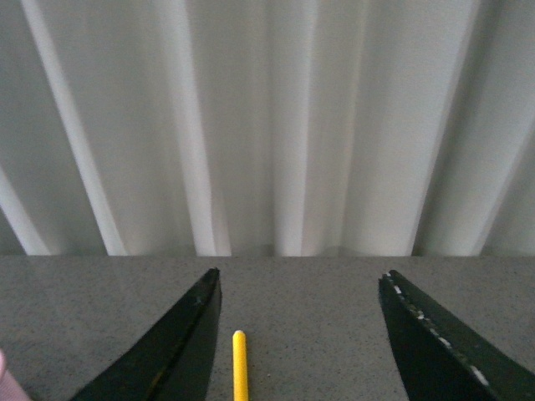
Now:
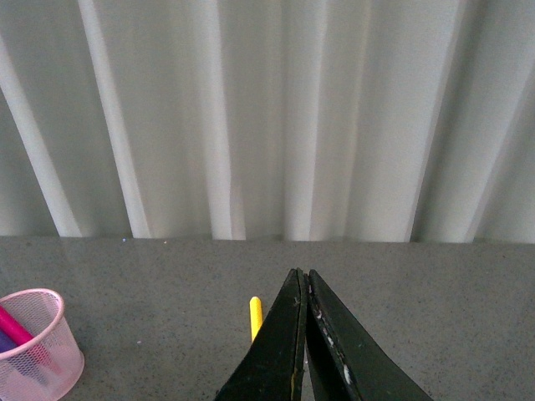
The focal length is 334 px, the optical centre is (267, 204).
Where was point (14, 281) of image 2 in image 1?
out of view
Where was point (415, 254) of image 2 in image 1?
[418, 271]
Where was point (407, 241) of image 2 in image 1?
[408, 255]
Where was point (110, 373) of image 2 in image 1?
out of view
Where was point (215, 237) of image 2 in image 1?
[197, 253]
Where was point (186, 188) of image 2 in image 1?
[164, 200]
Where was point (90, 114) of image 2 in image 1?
[49, 120]
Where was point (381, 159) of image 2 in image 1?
[381, 168]
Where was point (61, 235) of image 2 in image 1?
[27, 253]
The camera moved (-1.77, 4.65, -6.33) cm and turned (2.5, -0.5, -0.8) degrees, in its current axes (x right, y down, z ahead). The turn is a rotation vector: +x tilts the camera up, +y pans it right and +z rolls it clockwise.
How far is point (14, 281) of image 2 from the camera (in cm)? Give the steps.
In image 1: out of view, so can't triangulate
Depth by eye ~ 53.5 cm
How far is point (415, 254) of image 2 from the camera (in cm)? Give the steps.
In image 1: (418, 271)
Lens distortion: small
With the camera's turn undone = (418, 271) rotated by (-2.5, 0.5, 0.8) degrees = (422, 289)
Parallax in y = 289 - 254 = 35 px
Pixels from centre = 289 - 204 = 85 px
Depth = (focal length * move down - pixels from centre * move ahead) / parallax = (334 * 4.65 - 85 * (-6.33)) / 35 = (1553.1 - (-538.05)) / 35 = 2091.15 / 35 = 59.7 cm
